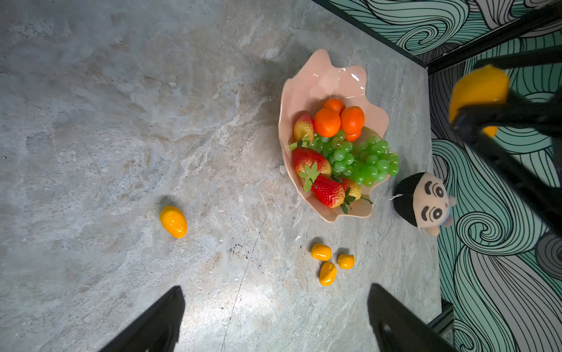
Query: From the tips of the fingers, how far forward along the approach axis is the fruit bowl at (320, 82)?
A: 30 centimetres
B: 14 centimetres
Result: A
Query: Where does the tangerine at (326, 118) sit relative to the end effector, in its frame, along all three axes?
A: 8 centimetres left, then 3 centimetres up, then 25 centimetres forward
B: 8 centimetres left, then 3 centimetres down, then 25 centimetres forward
C: 8 centimetres right, then 3 centimetres down, then 25 centimetres forward
D: 8 centimetres right, then 3 centimetres up, then 25 centimetres forward
Result: D
Query: up/down in my cam frame to face the fruit bowl at (320, 82)
A: down
B: up
Result: B
